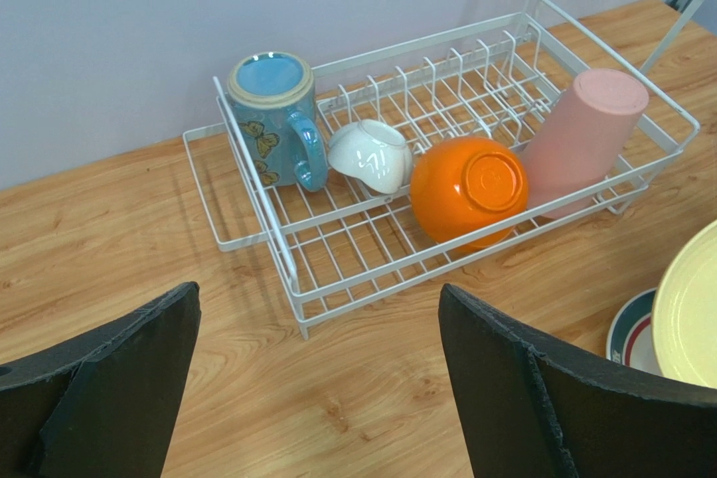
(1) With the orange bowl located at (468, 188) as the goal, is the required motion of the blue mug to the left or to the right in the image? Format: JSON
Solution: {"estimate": "right"}
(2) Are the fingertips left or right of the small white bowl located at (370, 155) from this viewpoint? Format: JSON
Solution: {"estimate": "left"}
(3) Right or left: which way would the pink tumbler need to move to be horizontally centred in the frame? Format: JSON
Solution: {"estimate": "left"}
